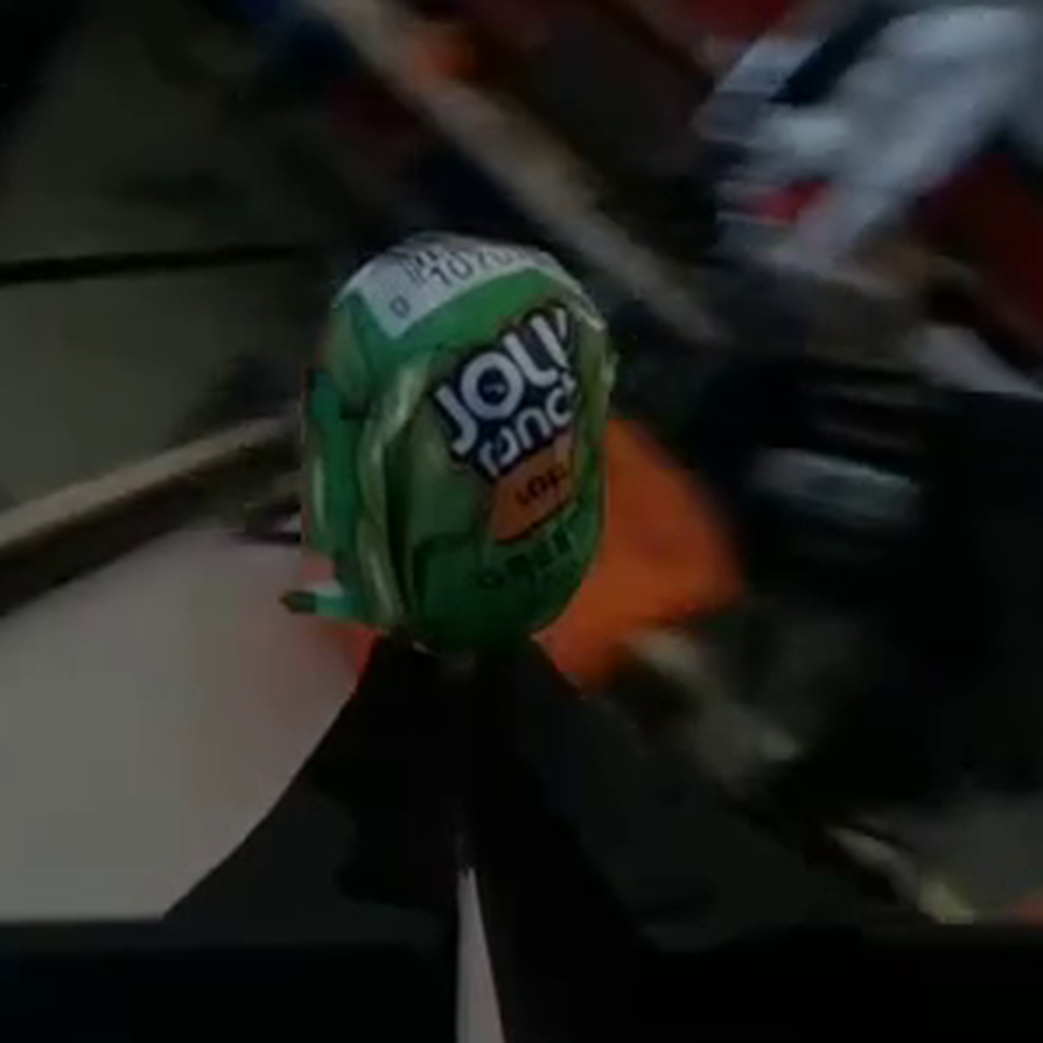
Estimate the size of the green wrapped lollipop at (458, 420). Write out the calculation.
Actual size ≈ 3.7 cm
Opposite edges: (438, 652), (474, 238)
Apparent size = √((474 − 438)² + (652 − 238)²) = 416 px
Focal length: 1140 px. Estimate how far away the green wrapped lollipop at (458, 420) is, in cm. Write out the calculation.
Distance from the camera = focal length × actual size ÷ apparent size = 1140 × 3.7 ÷ 416 = 10.1 cm
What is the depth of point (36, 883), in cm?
36.1
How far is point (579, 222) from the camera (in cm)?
283.7
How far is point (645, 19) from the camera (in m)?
3.351
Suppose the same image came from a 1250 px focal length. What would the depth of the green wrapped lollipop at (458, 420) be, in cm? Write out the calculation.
Distance from the camera = focal length × actual size ÷ apparent size = 1250 × 3.7 ÷ 416 = 11.1 cm
